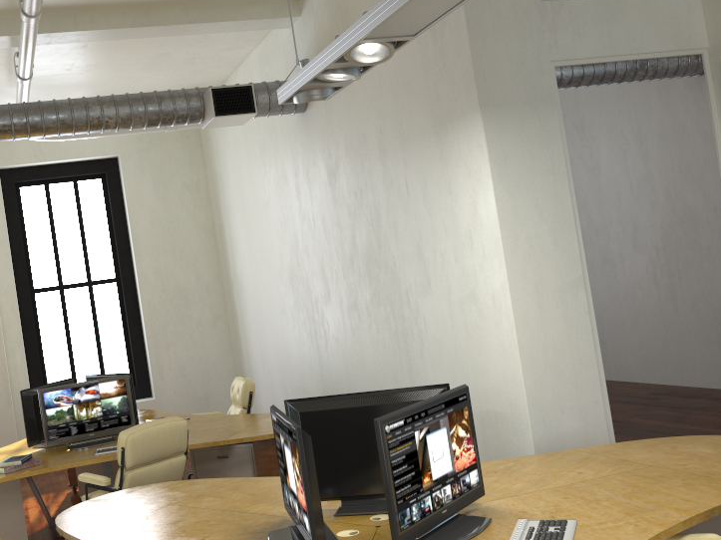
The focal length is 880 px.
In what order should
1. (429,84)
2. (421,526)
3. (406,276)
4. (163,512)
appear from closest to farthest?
(421,526) < (163,512) < (429,84) < (406,276)

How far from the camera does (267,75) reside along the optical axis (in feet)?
30.1

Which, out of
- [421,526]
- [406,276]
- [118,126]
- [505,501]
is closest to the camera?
[421,526]

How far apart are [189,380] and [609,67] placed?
250 inches

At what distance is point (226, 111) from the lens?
7738 millimetres

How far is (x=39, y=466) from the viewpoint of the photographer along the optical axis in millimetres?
6613

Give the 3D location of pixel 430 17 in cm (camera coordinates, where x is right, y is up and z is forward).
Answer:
(29, 108, 386)

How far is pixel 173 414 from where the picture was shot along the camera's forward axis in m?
8.77

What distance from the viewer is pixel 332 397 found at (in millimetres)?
4313

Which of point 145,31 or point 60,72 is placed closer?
point 145,31

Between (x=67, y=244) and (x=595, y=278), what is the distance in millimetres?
11438

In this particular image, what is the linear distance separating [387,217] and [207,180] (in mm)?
5499

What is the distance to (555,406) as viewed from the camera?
5734mm

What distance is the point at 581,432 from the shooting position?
5.80m

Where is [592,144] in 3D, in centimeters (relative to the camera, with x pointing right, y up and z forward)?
(296, 162, 1211)

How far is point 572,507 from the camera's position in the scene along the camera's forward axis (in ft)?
12.9

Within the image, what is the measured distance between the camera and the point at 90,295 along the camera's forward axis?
38.0 ft

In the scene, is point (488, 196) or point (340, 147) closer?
point (488, 196)

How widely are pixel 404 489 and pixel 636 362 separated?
29.7 ft

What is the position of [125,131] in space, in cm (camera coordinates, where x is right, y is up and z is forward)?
(-287, 171, 1056)

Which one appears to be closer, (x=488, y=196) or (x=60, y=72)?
(x=488, y=196)

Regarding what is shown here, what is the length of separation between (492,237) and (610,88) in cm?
666

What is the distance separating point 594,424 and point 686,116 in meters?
5.91
